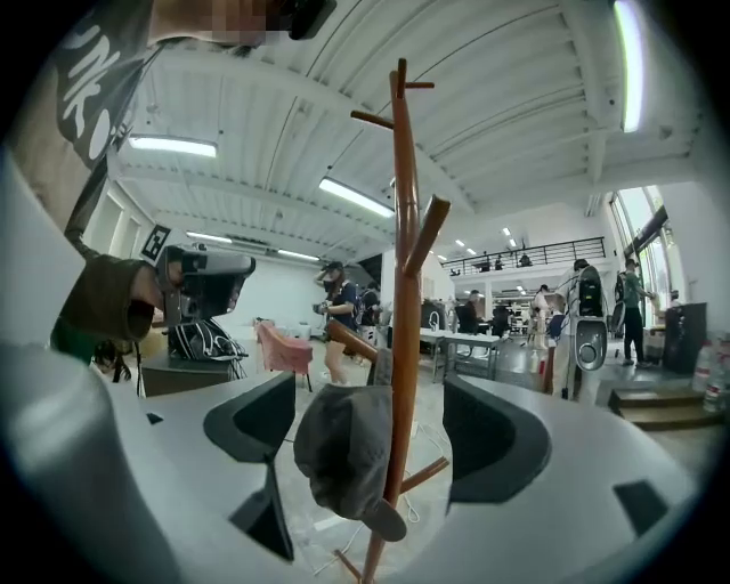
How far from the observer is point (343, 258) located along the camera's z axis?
487.0cm

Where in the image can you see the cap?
[345, 446]

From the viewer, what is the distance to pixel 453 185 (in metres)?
2.01

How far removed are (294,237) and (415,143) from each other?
12.000 ft

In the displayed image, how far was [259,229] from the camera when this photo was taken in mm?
3743

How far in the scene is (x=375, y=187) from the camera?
233.4 cm

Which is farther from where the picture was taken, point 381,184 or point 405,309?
point 381,184

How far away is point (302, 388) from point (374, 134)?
119.96 inches

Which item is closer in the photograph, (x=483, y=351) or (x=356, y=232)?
(x=483, y=351)

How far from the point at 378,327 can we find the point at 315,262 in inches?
119.17

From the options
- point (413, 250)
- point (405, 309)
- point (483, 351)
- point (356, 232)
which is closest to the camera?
point (413, 250)

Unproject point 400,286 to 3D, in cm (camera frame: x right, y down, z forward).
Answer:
(3.9, -0.4, 18.9)

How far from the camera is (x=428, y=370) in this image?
289.7cm

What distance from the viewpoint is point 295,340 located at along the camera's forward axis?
225.0cm

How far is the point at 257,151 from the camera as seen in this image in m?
1.57

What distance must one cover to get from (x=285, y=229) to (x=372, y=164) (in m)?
2.79

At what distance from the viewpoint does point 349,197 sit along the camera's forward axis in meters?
2.09

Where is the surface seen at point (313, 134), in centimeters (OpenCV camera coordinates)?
(-56.3, -167.6, 143.3)
